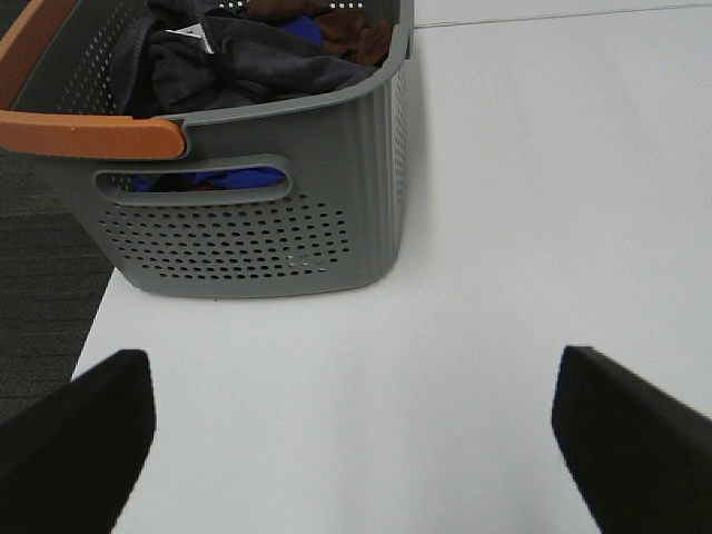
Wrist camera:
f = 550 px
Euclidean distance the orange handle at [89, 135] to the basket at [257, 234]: 0.118 m.
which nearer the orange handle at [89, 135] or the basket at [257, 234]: The orange handle.
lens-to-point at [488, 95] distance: 0.590 m.
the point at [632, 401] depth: 0.093 m.
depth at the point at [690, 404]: 0.357 m.
